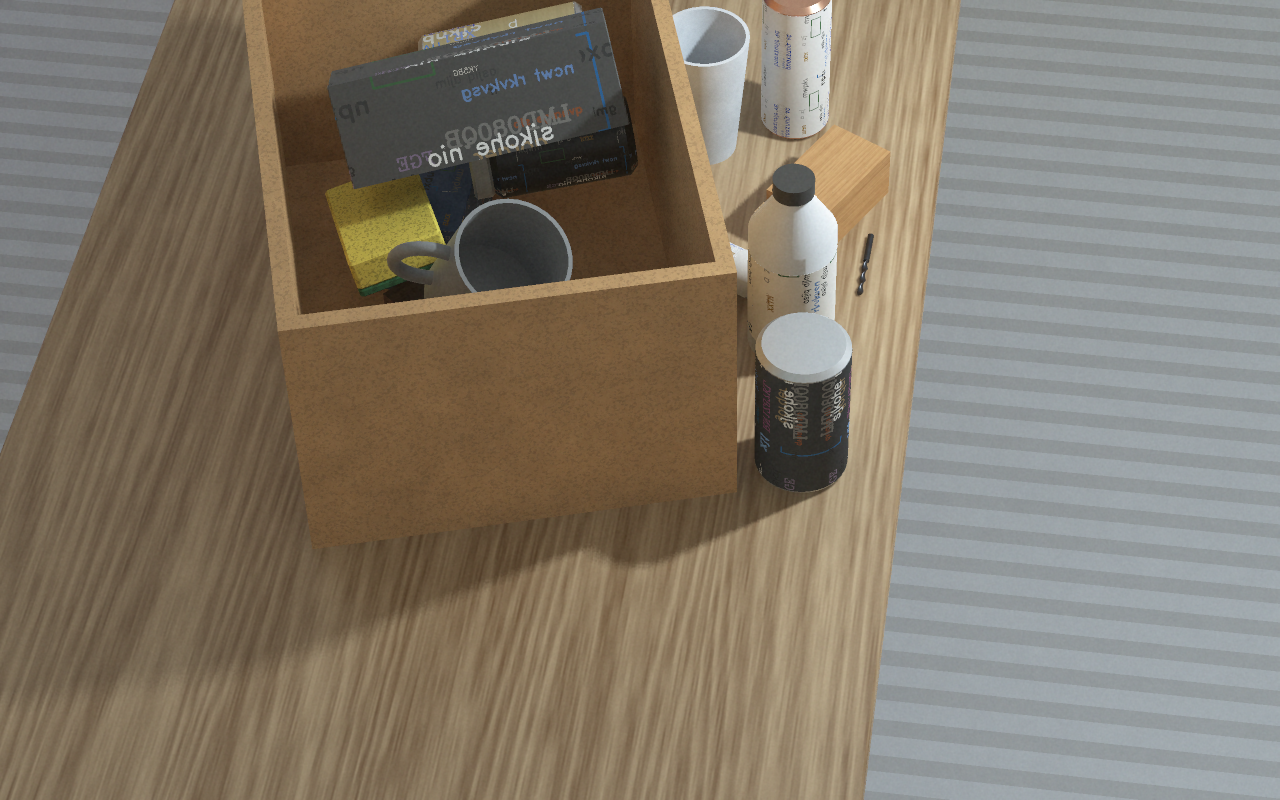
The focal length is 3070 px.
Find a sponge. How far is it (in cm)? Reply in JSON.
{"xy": [382, 228], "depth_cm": 218.5}
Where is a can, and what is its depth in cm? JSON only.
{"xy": [802, 401], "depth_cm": 208.4}
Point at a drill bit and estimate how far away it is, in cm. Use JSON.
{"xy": [865, 261], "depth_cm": 230.6}
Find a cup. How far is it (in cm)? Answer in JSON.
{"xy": [715, 73], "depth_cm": 230.6}
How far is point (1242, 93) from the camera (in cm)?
357.9
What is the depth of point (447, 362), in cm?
201.9
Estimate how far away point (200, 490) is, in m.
2.174
